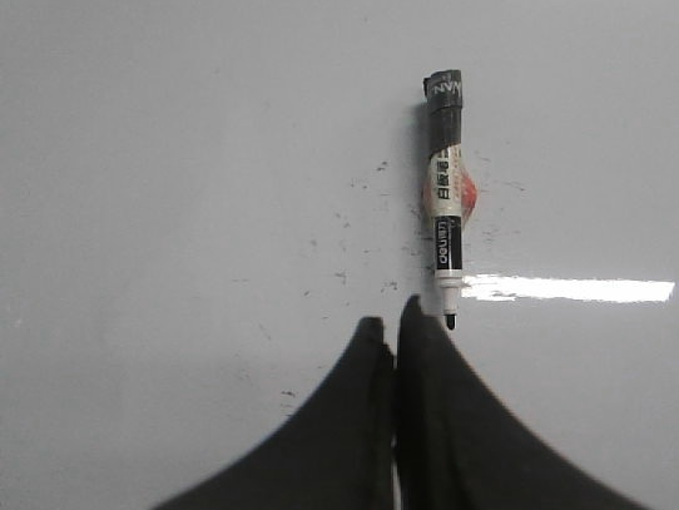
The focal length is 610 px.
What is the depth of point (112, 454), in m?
0.33
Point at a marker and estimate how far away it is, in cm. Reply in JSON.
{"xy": [449, 192], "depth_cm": 32.1}
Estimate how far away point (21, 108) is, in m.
0.36
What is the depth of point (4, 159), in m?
0.35
